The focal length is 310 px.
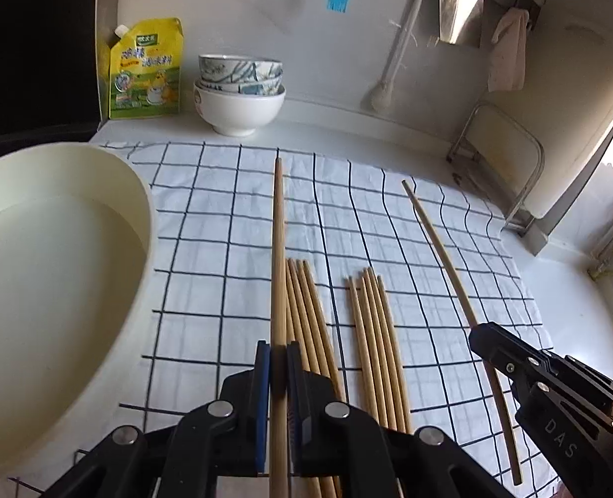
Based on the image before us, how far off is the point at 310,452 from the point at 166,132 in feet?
1.523

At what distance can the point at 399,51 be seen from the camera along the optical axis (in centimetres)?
44.0

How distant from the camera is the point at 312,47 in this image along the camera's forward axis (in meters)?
0.431

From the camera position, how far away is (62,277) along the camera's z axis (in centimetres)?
17.9

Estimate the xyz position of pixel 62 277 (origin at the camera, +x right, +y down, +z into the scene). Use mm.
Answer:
(-187, 18, 179)

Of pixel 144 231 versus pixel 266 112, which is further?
pixel 266 112

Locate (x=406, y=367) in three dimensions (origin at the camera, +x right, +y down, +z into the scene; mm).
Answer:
(87, 98, 234)

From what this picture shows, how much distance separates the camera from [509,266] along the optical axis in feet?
1.245

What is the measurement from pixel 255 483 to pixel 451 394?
17.9 centimetres

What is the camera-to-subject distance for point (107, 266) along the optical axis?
199 mm

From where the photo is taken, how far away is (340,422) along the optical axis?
7.1cm

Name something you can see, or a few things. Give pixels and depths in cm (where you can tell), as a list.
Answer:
- checked cloth (209, 258): 25.9 cm
- big cream oval basin (4, 298)
- metal rack (508, 164): 43.6 cm
- yellow-green pouch (144, 72): 38.9 cm

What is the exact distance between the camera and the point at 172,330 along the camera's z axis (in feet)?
0.672

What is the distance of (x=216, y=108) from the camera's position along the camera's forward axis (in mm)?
371

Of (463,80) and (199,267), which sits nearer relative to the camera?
(199,267)

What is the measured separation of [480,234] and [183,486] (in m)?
0.483

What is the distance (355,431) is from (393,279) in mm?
246

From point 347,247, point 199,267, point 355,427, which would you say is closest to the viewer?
point 355,427
